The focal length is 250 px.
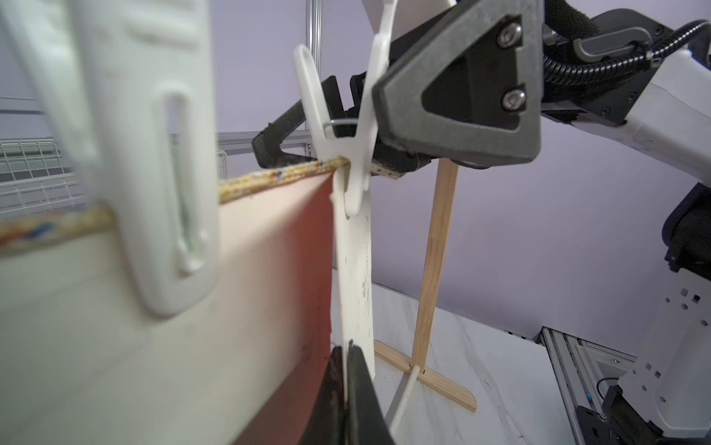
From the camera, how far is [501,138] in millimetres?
97

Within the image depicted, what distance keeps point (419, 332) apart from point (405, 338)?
5.59 inches

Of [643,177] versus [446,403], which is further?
[643,177]

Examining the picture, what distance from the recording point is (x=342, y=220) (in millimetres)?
94

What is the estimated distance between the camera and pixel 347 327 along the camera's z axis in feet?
0.300

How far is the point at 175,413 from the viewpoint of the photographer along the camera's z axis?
0.063 meters

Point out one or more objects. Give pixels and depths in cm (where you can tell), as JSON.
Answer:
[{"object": "white clothespin", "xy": [360, 155], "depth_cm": 9.2}, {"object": "twisted beige rope", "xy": [268, 180]}]

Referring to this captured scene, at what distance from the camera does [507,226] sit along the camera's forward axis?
0.631 meters

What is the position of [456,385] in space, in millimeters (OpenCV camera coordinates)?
(208, 302, 484)

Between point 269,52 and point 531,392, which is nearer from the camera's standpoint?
point 531,392

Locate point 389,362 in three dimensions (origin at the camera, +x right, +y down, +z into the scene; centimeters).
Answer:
(8.4, 28.5, 52.8)

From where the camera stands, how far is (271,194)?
0.072 meters

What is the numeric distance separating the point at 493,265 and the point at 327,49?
71.2 cm

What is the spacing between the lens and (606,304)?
592mm

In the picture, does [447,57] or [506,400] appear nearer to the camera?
[447,57]

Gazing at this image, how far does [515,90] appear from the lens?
10.0 cm

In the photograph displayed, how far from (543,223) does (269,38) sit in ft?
2.478

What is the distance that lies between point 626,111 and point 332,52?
0.664 metres
